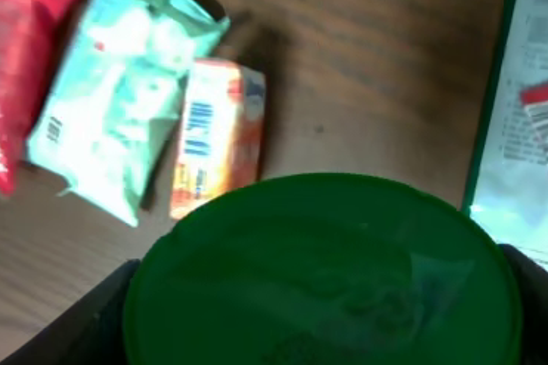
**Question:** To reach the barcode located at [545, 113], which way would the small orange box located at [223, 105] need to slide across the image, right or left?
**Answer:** right

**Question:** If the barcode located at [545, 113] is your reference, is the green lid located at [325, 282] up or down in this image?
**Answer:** down

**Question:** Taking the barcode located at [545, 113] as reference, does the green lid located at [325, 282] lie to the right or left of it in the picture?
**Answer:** left

